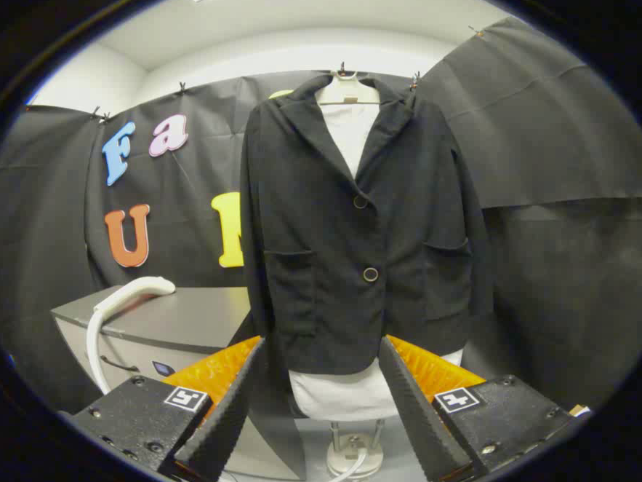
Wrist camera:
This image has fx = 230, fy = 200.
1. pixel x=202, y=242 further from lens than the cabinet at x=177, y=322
yep
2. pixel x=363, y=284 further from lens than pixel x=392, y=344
yep
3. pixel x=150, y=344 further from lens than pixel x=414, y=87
nope
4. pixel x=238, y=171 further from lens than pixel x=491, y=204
yep
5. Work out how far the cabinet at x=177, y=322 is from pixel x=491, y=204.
Estimated: 83.7 cm.
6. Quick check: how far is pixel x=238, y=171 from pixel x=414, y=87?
Close to 93.2 cm.
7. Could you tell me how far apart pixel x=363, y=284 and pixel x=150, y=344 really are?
Estimated: 34.7 cm.
